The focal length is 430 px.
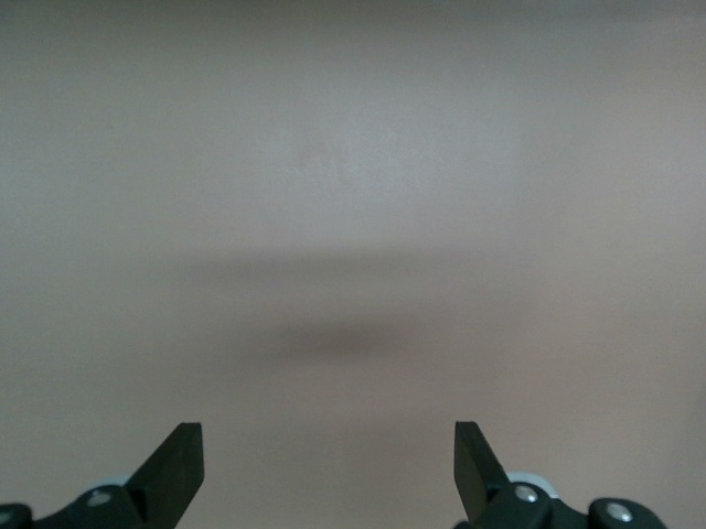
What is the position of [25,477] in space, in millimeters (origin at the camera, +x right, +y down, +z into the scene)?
(-401, 253, 516)

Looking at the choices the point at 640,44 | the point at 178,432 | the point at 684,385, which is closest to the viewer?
the point at 178,432

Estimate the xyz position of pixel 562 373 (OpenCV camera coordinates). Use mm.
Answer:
(253, 128, 523)

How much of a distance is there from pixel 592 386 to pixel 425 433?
0.699 feet

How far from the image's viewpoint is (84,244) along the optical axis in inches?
18.06

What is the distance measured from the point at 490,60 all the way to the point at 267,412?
0.467 meters

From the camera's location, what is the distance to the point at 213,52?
16.84 inches

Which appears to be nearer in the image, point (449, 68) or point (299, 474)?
point (449, 68)

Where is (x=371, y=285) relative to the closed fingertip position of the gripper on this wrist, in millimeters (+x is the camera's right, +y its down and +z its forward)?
(27, -43, 323)

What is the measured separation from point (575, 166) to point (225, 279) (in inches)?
15.83

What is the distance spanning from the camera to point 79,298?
1.553 ft

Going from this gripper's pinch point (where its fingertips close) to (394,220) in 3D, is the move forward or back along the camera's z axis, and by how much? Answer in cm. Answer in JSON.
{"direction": "forward", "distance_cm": 30.6}

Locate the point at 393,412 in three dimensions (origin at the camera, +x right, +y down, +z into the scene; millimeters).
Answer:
(45, 176, 523)

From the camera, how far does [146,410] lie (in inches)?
20.01

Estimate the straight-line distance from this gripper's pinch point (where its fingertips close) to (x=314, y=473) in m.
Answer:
0.422

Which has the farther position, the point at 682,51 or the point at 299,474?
the point at 299,474

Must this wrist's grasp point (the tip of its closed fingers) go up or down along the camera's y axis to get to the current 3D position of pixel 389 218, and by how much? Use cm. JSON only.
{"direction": "up", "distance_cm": 11.8}

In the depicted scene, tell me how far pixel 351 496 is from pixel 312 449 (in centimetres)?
8.4

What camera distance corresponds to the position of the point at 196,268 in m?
0.472

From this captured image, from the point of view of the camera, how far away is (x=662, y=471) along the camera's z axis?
0.553 m

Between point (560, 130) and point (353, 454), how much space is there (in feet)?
1.465

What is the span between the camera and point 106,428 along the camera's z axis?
0.509m

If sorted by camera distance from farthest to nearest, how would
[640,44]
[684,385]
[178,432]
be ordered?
[684,385] → [640,44] → [178,432]

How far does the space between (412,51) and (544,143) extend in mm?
170

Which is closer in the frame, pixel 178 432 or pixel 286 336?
pixel 178 432

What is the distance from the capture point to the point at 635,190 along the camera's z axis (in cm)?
46.8

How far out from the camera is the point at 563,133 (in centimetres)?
45.1
